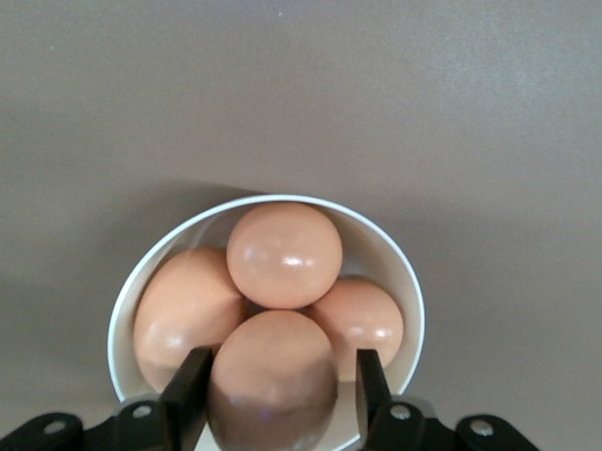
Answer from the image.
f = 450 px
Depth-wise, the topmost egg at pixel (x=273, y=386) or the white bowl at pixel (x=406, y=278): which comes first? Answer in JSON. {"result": "topmost egg"}
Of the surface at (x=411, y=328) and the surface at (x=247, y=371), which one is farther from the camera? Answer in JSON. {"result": "surface at (x=411, y=328)"}
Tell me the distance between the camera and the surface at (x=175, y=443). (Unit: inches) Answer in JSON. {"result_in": 4.9}
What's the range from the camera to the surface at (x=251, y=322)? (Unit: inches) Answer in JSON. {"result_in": 6.1}
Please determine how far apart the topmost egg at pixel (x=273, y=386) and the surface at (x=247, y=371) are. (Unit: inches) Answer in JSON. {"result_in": 0.4}
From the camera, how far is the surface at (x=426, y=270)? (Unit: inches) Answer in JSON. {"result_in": 8.8}
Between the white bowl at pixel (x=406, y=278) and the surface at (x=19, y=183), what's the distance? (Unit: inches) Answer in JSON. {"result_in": 6.2}
